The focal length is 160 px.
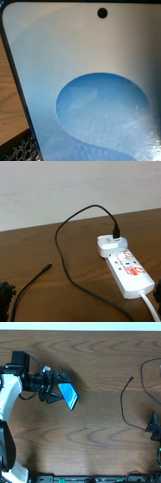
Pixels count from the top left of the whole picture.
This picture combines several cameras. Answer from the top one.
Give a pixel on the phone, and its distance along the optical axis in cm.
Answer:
(103, 90), 7.2 cm

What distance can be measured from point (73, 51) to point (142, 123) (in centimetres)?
4.7

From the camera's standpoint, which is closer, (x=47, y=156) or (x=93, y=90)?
(x=93, y=90)

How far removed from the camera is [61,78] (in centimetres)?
7.3

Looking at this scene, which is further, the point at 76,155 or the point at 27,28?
the point at 76,155

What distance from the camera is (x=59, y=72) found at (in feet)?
0.236

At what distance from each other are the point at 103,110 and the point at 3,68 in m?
0.210

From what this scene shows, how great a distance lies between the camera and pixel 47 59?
0.070 m

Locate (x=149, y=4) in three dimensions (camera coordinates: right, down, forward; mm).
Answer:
(24, -26, 53)

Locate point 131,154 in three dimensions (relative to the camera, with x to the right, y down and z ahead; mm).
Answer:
(28, 40, 85)

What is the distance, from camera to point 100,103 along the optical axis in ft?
0.247

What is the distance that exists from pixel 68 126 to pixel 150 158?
48mm

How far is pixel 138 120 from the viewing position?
0.075m

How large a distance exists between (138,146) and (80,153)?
31mm

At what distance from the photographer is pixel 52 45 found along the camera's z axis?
67 millimetres

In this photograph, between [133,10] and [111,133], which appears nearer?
[133,10]

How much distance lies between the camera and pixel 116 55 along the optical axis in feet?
0.210

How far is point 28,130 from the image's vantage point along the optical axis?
0.303 feet
